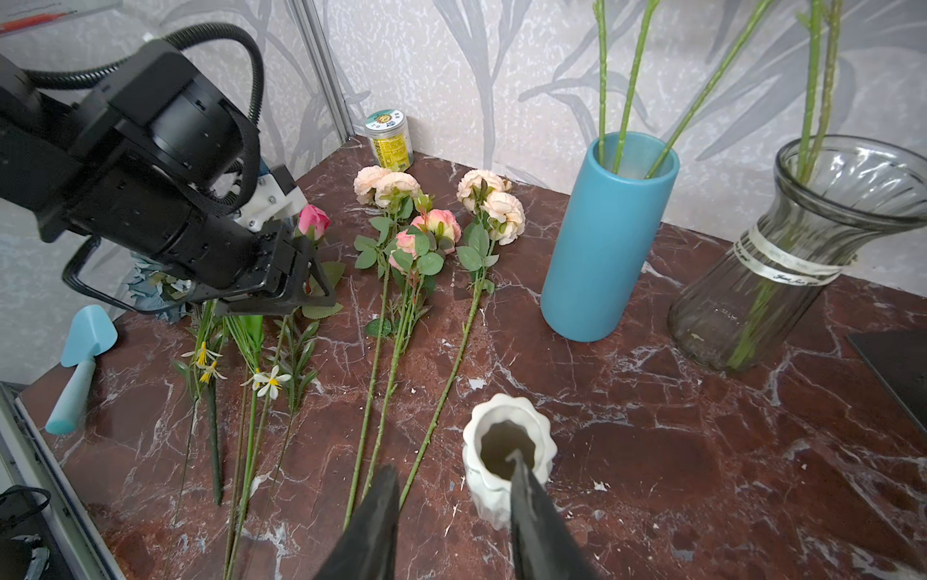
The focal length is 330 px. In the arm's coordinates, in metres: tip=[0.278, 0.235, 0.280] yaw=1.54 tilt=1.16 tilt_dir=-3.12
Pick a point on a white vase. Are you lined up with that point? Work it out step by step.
White vase: pixel (490, 488)
Spot straight below the gripper: (486, 550)
Error right in the picture ≈ 0.010 m
Error up in the picture ≈ 0.015 m
Picture right, in the arm's axes = (cos(yaw), sin(yaw)) = (cos(1.54), sin(1.54)) = (0.031, 1.000)
Picture up, in the arm's axes = (-sin(yaw), cos(yaw)) = (-1.000, 0.031)
Move = error right × picture right + error up × picture up = 0.010 × (0.031, 1.000) + 0.015 × (-1.000, 0.031) = (-0.015, 0.010) m
Goal = tip + move = (0.278, 0.235) + (-0.015, 0.010) = (0.263, 0.245) m
Distance to move = √((-0.015)² + 0.010²) = 0.018 m
Lined up (within 0.02 m)? 0.018 < 0.02, so yes
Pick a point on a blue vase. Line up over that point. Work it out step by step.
Blue vase: pixel (616, 206)
Spot straight below the gripper: (486, 550)
Error right in the picture ≈ 0.125 m
Error up in the picture ≈ 0.202 m
Picture right, in the arm's axes = (cos(yaw), sin(yaw)) = (cos(1.54), sin(1.54)) = (0.031, 1.000)
Picture up, in the arm's axes = (-sin(yaw), cos(yaw)) = (-1.000, 0.031)
Move = error right × picture right + error up × picture up = 0.125 × (0.031, 1.000) + 0.202 × (-1.000, 0.031) = (-0.198, 0.131) m
Goal = tip + move = (0.278, 0.235) + (-0.198, 0.131) = (0.080, 0.366) m
Distance to move = √((-0.198)² + 0.131²) = 0.237 m
Already lined up (within 0.02 m)? 0.237 ≥ 0.02, so no
